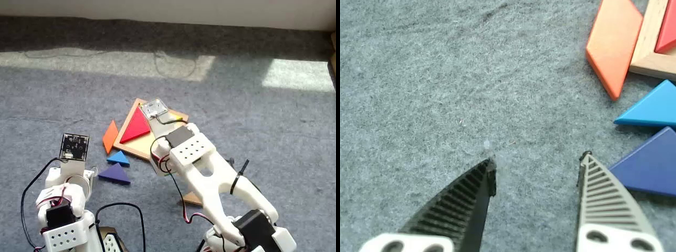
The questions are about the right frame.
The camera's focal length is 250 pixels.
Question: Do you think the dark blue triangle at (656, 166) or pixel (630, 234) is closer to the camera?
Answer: pixel (630, 234)

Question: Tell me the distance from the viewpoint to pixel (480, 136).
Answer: ~16.0 centimetres

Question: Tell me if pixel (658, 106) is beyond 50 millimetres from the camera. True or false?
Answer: true

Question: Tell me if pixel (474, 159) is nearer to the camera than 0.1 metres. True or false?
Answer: false

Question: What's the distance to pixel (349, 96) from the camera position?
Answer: ~19.9 centimetres

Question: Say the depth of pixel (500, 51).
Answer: ~16.9 centimetres

